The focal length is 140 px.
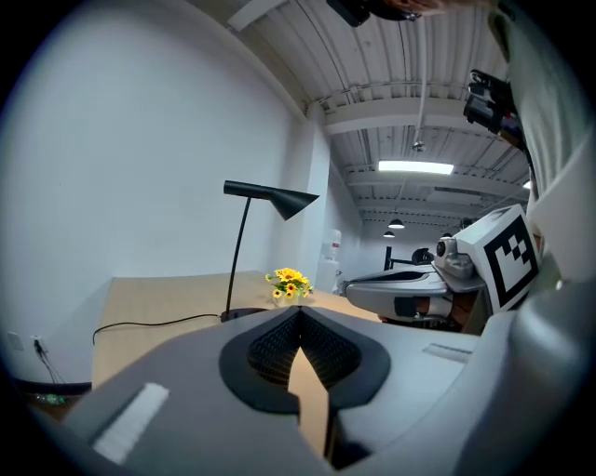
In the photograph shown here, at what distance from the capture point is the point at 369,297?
127mm

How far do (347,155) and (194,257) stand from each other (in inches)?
121.52

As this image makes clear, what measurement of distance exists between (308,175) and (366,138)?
1641 mm

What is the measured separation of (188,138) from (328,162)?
161.3cm

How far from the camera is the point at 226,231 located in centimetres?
91.7

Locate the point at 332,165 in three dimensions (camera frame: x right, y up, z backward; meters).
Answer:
(0.618, 1.297, -2.361)

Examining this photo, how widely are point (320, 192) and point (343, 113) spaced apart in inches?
45.68

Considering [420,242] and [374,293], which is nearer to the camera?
[374,293]

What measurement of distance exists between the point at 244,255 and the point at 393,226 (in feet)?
13.936

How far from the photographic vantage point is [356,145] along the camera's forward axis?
2235mm

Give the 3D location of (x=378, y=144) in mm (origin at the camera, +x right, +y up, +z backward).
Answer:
(1437, 1677, -2072)

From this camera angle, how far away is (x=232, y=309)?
47.4cm

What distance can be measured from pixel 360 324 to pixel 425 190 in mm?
4572

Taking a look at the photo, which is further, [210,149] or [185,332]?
[210,149]

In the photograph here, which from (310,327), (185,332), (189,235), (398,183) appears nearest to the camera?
(310,327)

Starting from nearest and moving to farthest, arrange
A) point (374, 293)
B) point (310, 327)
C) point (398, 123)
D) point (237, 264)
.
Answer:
point (310, 327) < point (374, 293) < point (237, 264) < point (398, 123)

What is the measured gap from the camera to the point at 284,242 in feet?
4.607

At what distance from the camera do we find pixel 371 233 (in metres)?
4.692

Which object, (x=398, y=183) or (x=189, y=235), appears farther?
(x=398, y=183)

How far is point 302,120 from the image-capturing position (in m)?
1.441

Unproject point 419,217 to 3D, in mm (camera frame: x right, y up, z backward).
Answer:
(4146, 688, -3949)

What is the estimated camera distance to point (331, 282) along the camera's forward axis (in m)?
1.837

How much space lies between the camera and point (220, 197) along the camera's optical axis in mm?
841
